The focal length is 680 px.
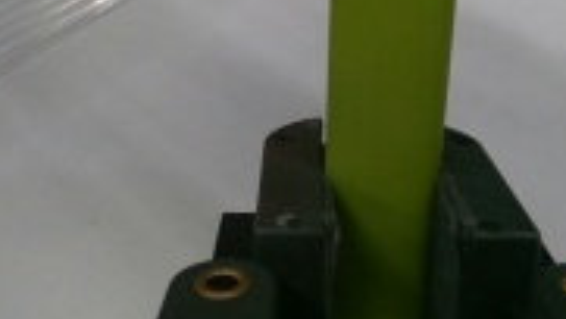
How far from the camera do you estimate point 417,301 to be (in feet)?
0.296

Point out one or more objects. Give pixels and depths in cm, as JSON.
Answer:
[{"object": "green phone case", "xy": [392, 64], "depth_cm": 8.1}]

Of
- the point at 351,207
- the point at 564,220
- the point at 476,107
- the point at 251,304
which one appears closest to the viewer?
the point at 251,304

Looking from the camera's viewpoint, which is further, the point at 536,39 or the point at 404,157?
the point at 536,39

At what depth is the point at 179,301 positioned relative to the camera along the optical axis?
6.7cm

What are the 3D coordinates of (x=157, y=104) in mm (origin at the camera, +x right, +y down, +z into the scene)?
(-48, -21, 264)

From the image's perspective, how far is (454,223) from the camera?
0.078 metres

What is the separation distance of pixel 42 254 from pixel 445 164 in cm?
16.9

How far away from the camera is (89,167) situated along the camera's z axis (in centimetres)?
24.7

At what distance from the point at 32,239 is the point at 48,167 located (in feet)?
0.105

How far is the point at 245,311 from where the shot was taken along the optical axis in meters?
0.066

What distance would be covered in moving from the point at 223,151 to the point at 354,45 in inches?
6.53

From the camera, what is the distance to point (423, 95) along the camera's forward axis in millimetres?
82

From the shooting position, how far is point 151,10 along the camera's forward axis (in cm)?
30.6

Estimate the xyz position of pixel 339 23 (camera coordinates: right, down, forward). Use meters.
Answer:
(0.007, -0.016, 0.080)

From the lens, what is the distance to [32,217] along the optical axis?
0.234 m

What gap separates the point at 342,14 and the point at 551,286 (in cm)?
3.8

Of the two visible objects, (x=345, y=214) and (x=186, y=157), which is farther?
(x=186, y=157)
